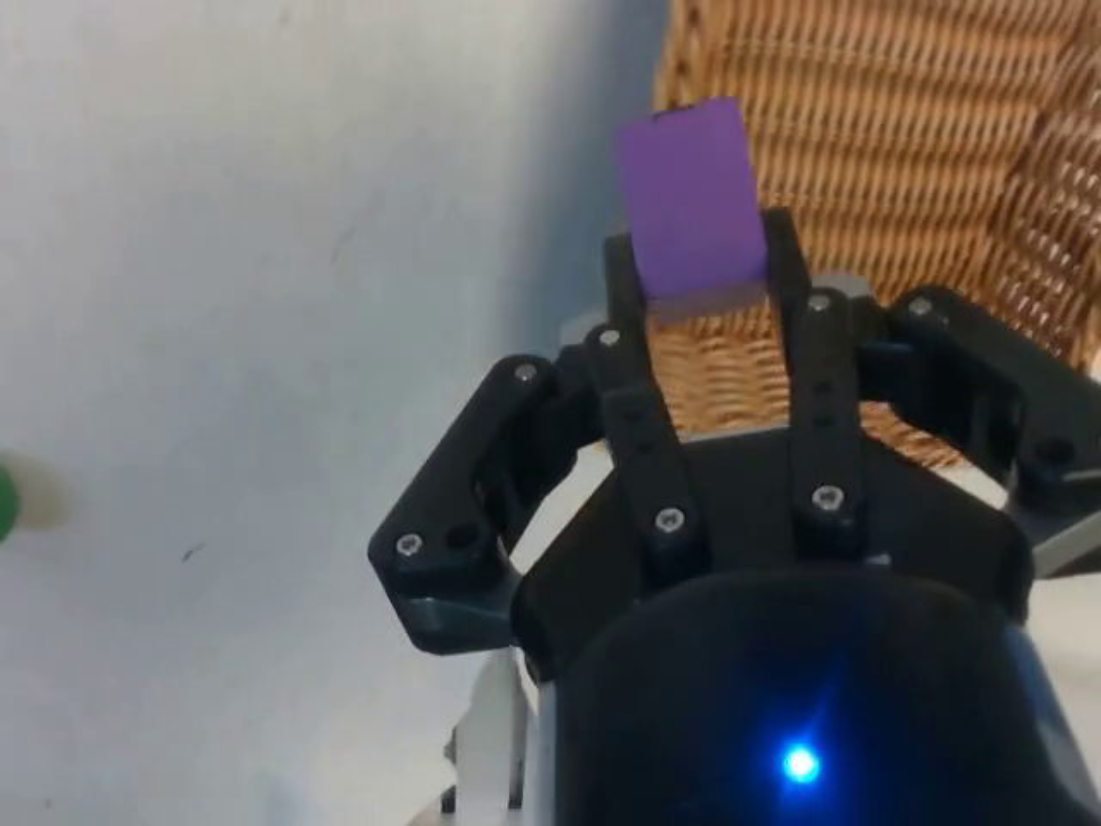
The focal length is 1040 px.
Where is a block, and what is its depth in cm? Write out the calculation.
Location: (692, 209)
Endpoints: (674, 110), (712, 314)
Apparent span = √((712 − 674)² + (314 − 110)²) = 208 px
True span ≈ 4.1 cm
Distance = focal length × true span ÷ apparent span = 1040 × 4.1 ÷ 208 = 20.5 cm
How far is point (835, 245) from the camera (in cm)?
39.8
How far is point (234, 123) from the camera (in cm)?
37.0
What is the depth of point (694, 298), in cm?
21.1
